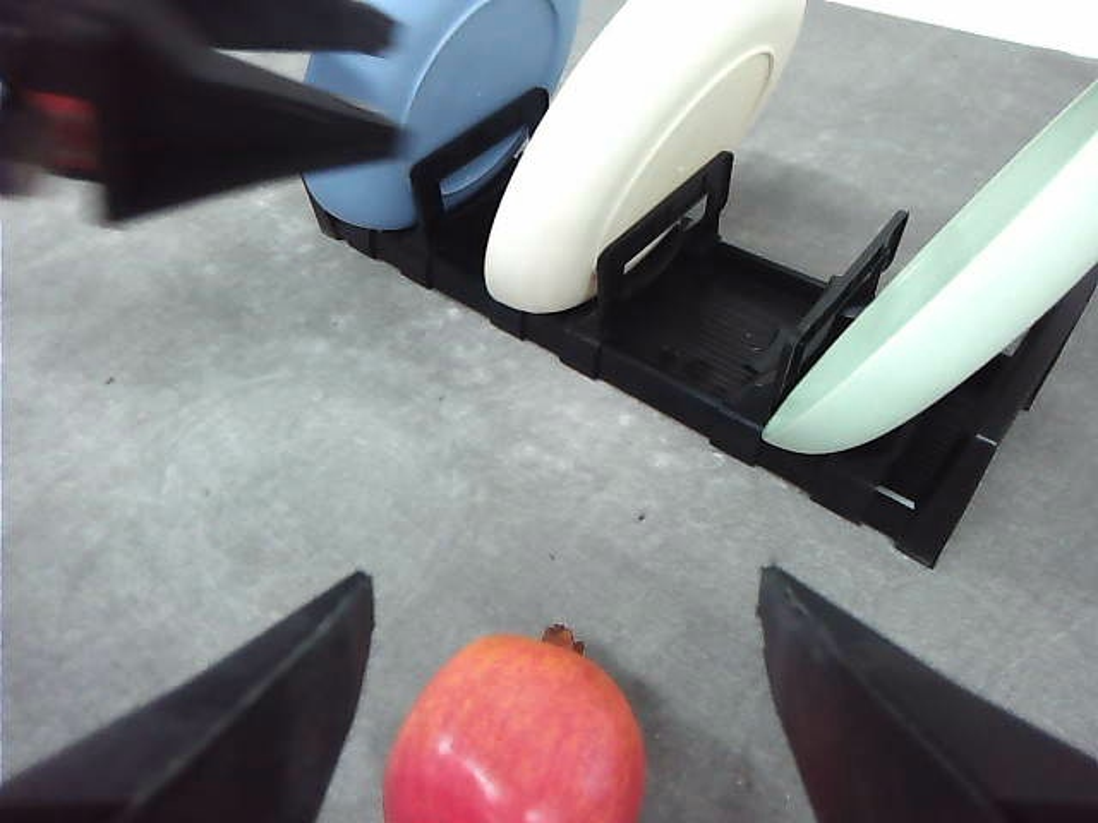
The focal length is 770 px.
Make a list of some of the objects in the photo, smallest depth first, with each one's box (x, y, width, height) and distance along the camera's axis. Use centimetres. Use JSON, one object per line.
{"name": "white plate", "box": [763, 84, 335, 370], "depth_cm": 19.8}
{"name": "red pomegranate", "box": [384, 626, 261, 197], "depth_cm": 21.4}
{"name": "white plate", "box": [486, 0, 319, 314], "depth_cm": 27.5}
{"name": "blue plate", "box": [305, 0, 275, 230], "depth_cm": 36.5}
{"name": "black dish rack", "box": [312, 89, 786, 477], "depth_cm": 40.4}

